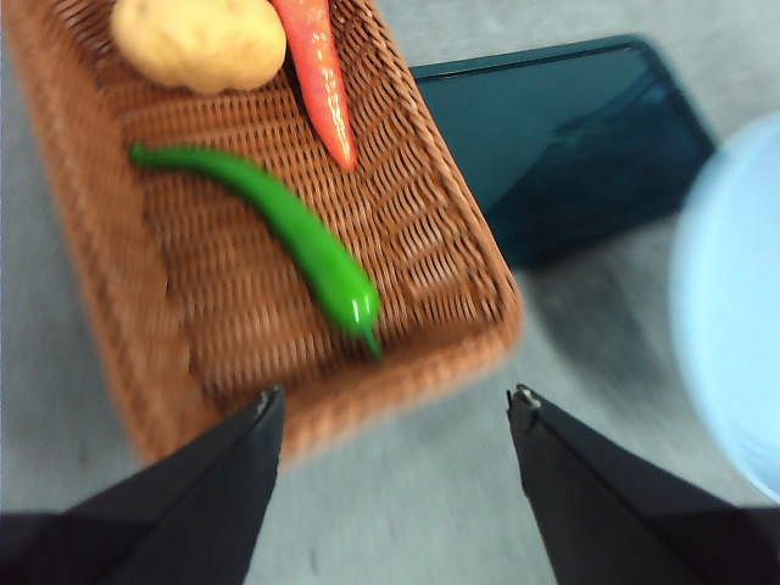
Prompt: What is the depth gap between the gripper fingertips and the pepper at (293, 232), along the approach direction only in m? Just the number.
Response: 0.174

Prompt: Given the gripper's current pointing direction, how far ahead of the fingertips is the woven wicker basket at (427, 232) in m? Just the number.
Response: 0.196

Prompt: Would the gripper have to move left or right to meet the pepper at (293, 232)?
Response: left

Prompt: Which side of the fingers is the woven wicker basket at (427, 232) on, and how far over in m? Just the number. Positive means right.
Response: +0.016

